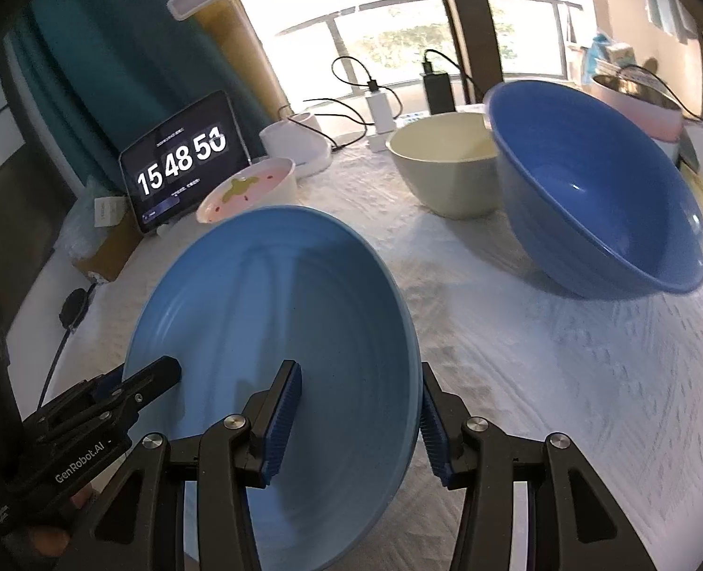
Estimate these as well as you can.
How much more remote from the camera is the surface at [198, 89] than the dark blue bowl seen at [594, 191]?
19.8 cm

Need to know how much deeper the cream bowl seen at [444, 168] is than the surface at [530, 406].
5.8 cm

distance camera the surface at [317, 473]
10.1 cm

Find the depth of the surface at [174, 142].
38.1 cm

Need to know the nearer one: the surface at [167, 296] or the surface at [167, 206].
The surface at [167, 296]

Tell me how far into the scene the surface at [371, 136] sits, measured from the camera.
35.4 cm

